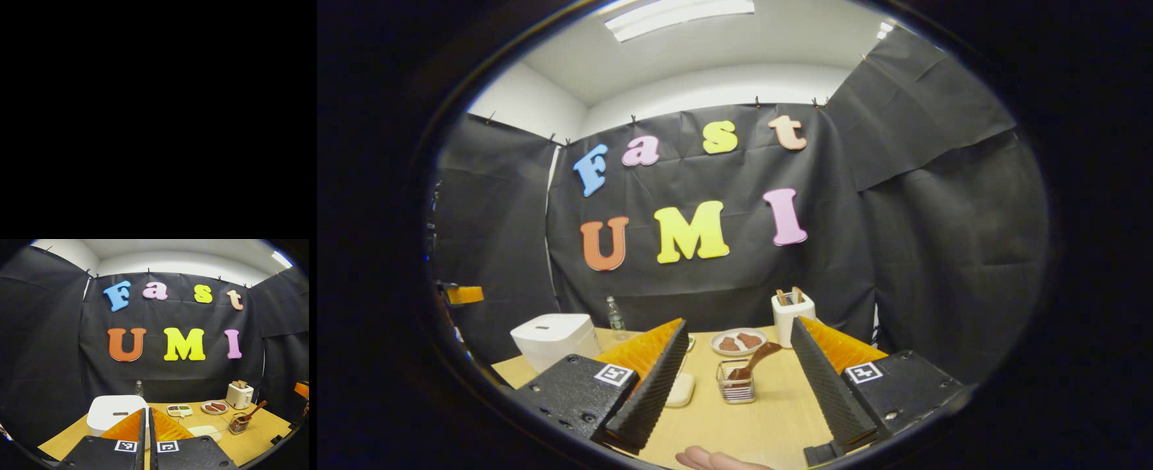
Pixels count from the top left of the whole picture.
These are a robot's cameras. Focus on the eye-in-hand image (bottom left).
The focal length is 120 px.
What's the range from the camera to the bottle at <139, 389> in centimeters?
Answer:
70.8
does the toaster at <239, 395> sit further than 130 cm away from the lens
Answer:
Nope
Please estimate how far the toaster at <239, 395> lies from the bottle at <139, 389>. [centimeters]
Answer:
62.5
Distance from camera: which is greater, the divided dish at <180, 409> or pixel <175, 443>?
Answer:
divided dish at <180, 409>
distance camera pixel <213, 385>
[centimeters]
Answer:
88.6
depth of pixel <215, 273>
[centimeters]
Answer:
87.9
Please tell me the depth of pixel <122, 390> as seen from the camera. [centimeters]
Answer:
89.3
